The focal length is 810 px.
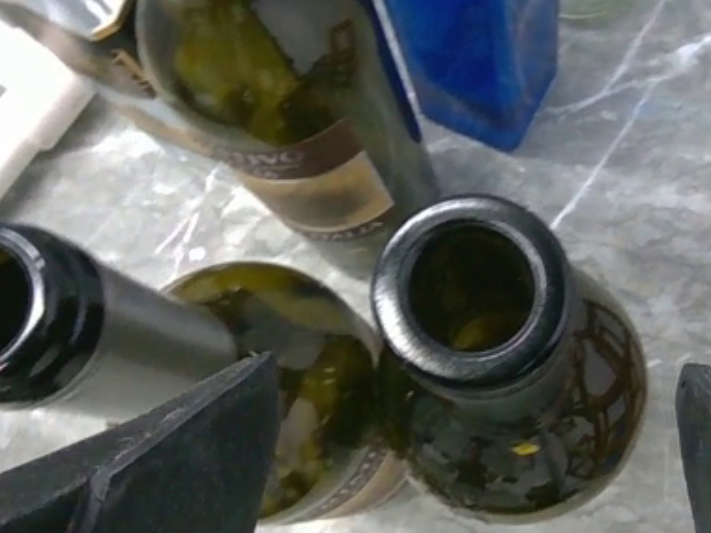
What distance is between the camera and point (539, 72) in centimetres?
38.9

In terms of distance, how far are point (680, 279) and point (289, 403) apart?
0.825 feet

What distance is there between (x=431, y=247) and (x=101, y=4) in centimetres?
22.1

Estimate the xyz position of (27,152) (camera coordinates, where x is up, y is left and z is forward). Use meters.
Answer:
(0.060, 0.170, 0.469)

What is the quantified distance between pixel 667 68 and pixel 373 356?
28.1 cm

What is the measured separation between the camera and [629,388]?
8.03 inches

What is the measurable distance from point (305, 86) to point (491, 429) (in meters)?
0.119

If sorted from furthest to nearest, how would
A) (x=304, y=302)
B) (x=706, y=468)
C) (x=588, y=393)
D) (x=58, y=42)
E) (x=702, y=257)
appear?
(x=702, y=257) → (x=58, y=42) → (x=304, y=302) → (x=588, y=393) → (x=706, y=468)

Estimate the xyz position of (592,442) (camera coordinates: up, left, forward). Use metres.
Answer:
(-0.045, -0.060, 0.198)

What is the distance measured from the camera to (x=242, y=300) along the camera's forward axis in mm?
222

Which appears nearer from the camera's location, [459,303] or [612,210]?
[459,303]

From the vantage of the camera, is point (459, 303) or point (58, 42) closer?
point (459, 303)

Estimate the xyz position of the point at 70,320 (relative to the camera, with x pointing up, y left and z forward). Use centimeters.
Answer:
(-0.8, 4.2, 13.2)

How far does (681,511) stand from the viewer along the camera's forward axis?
0.360m

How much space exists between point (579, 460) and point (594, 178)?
24.4 cm

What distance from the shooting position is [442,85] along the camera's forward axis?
1.270ft

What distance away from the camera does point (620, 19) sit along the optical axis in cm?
43.3

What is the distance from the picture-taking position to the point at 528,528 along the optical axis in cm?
37.6

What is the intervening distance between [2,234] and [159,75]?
13.7 centimetres

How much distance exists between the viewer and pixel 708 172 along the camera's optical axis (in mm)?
399

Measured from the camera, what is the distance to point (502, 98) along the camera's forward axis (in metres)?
0.371

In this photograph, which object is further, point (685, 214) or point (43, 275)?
point (685, 214)

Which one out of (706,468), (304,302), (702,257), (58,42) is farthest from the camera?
(702,257)
